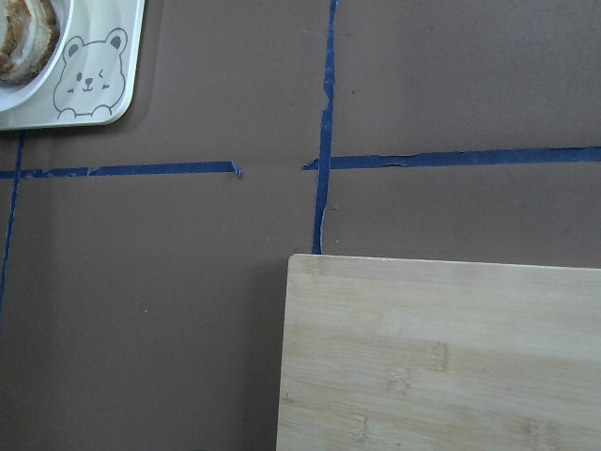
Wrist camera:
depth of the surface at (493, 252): 295 mm.
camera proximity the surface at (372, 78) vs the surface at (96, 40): The surface at (372, 78).
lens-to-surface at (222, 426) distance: 365 mm.
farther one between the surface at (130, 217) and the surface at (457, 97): The surface at (130, 217).
